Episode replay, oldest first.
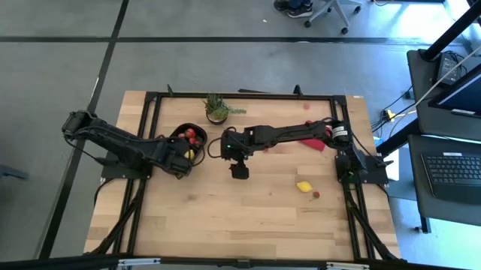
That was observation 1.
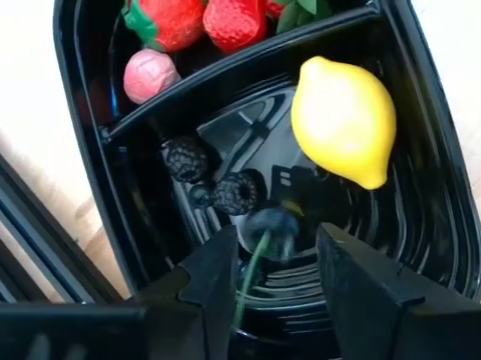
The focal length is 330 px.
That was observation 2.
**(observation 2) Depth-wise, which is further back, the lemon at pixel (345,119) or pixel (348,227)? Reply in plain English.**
The more distant is pixel (348,227).

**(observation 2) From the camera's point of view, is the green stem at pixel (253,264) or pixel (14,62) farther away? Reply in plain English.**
Pixel (14,62) is further.

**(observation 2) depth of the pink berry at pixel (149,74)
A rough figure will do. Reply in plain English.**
The pink berry at pixel (149,74) sits about 17 cm away.

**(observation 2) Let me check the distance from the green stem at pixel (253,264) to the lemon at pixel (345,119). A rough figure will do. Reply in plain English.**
Straight line: 9 cm.

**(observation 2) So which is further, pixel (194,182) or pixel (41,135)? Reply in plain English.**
Pixel (41,135) sits farther back.

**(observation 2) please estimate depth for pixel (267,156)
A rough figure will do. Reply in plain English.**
Somewhere near 18 cm.

